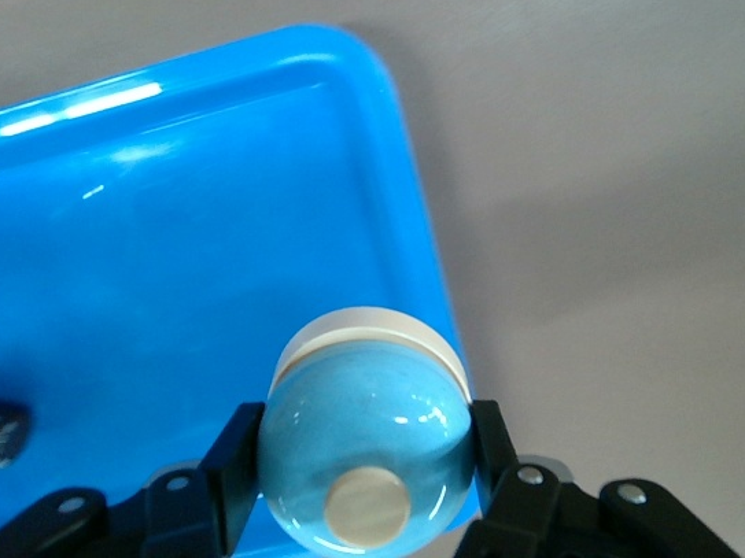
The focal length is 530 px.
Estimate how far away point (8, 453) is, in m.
0.28
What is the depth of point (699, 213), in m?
0.27
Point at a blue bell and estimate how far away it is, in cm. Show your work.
Pixel: (361, 451)
Endpoints: (259, 432), (471, 432)
Span in pixels = 471 - 259 = 212 px
Real span ≈ 5.3 cm
Distance = focal length · real span / span in pixels = 530 · 5.3 / 212 = 13.2 cm
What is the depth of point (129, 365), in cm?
28.7
